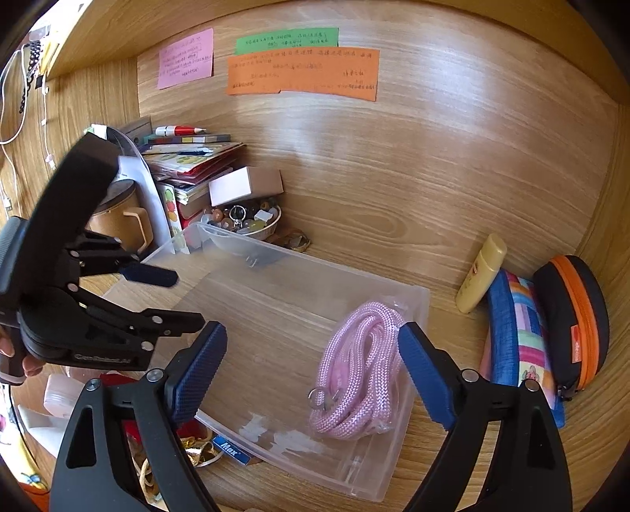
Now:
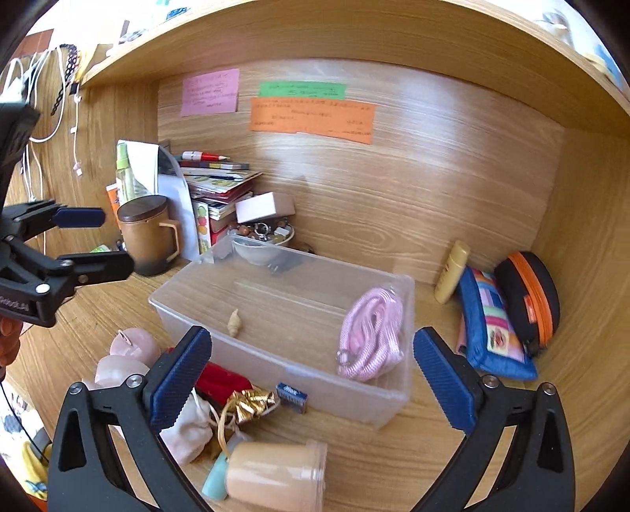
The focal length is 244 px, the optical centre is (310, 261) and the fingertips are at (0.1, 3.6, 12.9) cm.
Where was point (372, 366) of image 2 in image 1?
[353, 423]
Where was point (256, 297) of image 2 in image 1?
[227, 299]
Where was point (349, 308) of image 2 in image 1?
[337, 325]
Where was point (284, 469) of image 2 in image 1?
out of view
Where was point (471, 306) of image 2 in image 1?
[503, 326]
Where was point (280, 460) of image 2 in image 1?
out of view
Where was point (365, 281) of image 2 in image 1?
[361, 289]
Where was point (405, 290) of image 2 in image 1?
[415, 306]
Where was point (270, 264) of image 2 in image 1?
[249, 256]
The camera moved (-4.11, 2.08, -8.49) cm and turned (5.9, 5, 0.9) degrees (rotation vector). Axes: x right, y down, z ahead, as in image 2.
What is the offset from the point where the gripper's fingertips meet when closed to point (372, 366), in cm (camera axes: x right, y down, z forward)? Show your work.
Match in image 1: (353, 423)
Lens distortion: too large to triangulate
Depth by eye ≈ 20.7 cm
Right of the camera ≈ 5.8 cm
Down from the camera ≈ 9.8 cm
Offset = (right, down, depth) − fingertips = (5.8, 9.8, 20.7) − (0.1, 3.6, 12.9) = (5.7, 6.2, 7.8) cm
Between the fingers? no
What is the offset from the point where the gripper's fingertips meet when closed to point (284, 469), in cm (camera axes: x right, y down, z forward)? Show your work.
Match in image 1: out of view, so can't triangulate
Depth by eye ≈ 11.7 cm
Right of the camera ≈ -1.8 cm
Down from the camera ≈ 13.8 cm
Offset = (right, down, depth) − fingertips = (-1.8, 13.8, 11.7) − (0.1, 3.6, 12.9) = (-1.9, 10.2, -1.2) cm
Between the fingers? no
